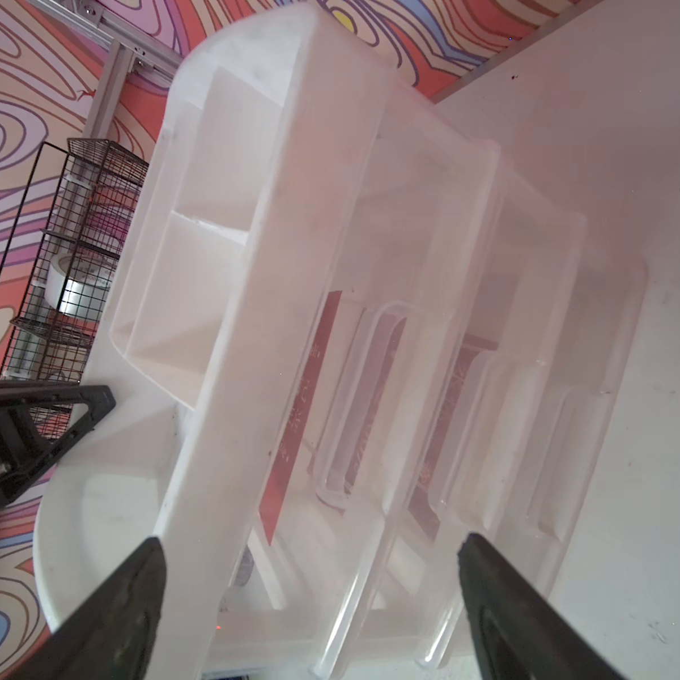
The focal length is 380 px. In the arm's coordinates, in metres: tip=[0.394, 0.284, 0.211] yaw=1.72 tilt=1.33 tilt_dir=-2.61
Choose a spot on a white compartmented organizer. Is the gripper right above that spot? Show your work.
White compartmented organizer: pixel (313, 220)
Spot straight below the gripper: (662, 608)
Gap right in the picture ≈ 0.031 m, ignoring height (the point only appears left of the landing spot because of the viewpoint)
Gap up in the picture ≈ 0.073 m
Picture right, in the arm's axes = (cos(yaw), sin(yaw)) = (cos(1.72), sin(1.72)) = (-0.149, 0.989)
Picture up, in the arm's axes = (-sin(yaw), cos(yaw)) = (-0.989, -0.149)
Move = gap right × picture right + gap up × picture up = 0.031 × (-0.149, 0.989) + 0.073 × (-0.989, -0.149) = (-0.077, 0.020) m
Goal = tip + move = (0.394, 0.284) + (-0.077, 0.020) = (0.317, 0.304) m
Length of the move = √((-0.077)² + 0.020²) = 0.080 m
Lined up (within 0.02 m)? 0.080 ≥ 0.02, so no
